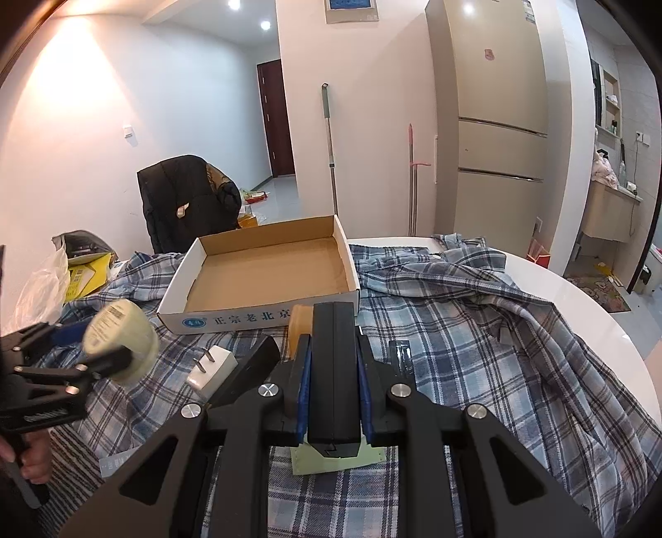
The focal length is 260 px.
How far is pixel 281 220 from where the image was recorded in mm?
2533

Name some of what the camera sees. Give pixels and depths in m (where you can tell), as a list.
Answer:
- green pouch (337, 457)
- black jacket (186, 199): 1.272 m
- box (265, 290): 0.332 m
- black rectangular block (333, 368): 0.097 m
- adapter (211, 371): 0.180 m
- plaid shirt (476, 331): 0.240 m

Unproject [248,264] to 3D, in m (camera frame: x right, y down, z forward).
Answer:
(-0.126, -0.018, 0.381)

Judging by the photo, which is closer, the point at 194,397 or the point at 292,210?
the point at 194,397

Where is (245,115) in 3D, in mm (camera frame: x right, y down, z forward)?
(-1264, -2397, 3095)

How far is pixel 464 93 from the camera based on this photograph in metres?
0.791

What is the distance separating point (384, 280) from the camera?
32.6cm

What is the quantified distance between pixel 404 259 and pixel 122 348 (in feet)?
1.097

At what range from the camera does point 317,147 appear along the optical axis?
149.9 centimetres

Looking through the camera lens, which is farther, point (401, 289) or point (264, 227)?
point (264, 227)

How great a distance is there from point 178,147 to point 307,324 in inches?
101.77

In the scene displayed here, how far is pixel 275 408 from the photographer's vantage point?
7.2 cm

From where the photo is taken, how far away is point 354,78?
1203 mm

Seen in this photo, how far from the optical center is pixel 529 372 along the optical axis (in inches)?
7.14

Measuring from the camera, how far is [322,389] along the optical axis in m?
0.090

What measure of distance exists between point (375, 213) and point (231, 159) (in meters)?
2.295

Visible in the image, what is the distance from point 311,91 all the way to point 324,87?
85 millimetres

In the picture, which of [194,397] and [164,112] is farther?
[164,112]
